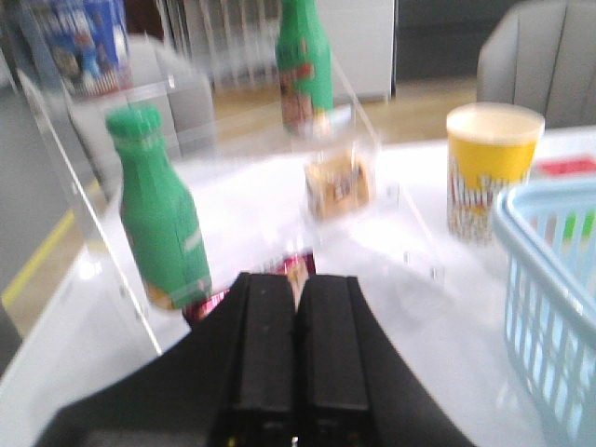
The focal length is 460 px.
Let's figure out how wide the green bottle at 158,213 is. Report lengths in millimetres. Answer in JSON. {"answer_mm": 61}
When you look at this picture and think about how far things are from the camera, which would you say is nearer, the green bottle at 158,213 or the basket? Answer in JSON. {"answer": "green bottle"}
I need the length of the green bottle at 158,213. Report lengths in millimetres. Answer in JSON. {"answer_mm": 189}
how far is it the basket at 543,219 to the green bottle at 158,213
Report lengths in millimetres. Answer in JSON. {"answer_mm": 366}
